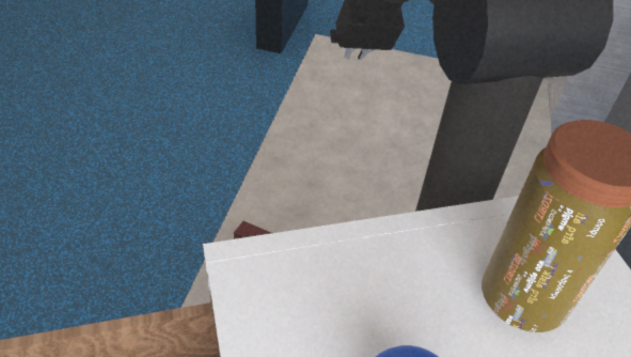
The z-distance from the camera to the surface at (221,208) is 2092 mm.
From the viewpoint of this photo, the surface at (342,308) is 383 mm away.
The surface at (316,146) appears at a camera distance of 1280 mm.
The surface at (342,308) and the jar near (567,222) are 157 mm apart.
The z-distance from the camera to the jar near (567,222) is 302 mm.
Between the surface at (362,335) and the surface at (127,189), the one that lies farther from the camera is the surface at (127,189).
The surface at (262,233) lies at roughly 1037 mm from the camera.
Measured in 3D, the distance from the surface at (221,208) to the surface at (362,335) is 1762 mm.
